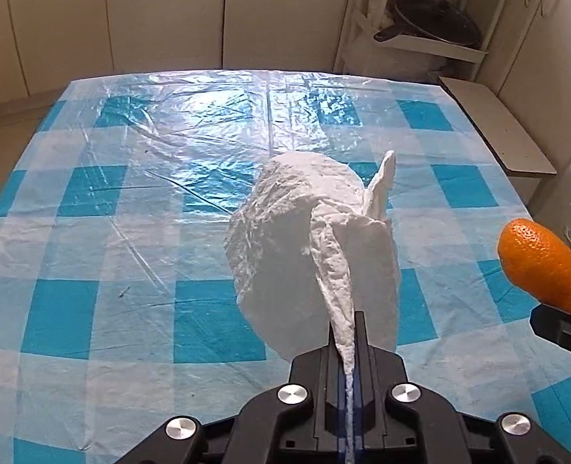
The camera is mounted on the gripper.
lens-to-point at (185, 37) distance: 95.3cm
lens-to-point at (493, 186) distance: 30.7cm
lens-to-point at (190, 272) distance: 23.0cm
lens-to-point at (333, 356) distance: 9.7cm
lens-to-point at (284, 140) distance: 32.1cm
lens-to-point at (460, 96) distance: 77.4cm
